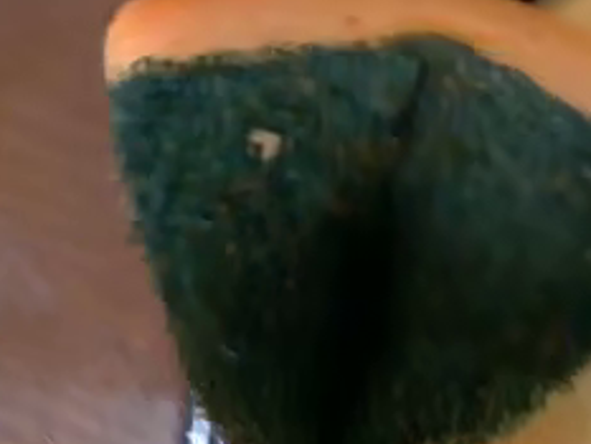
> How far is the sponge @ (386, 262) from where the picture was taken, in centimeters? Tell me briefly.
About 7.0 cm.
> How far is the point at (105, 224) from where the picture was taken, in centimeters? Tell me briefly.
About 13.9 cm.
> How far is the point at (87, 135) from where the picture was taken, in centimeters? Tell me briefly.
About 13.8 cm.
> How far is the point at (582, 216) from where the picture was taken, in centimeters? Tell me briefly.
About 6.8 cm.
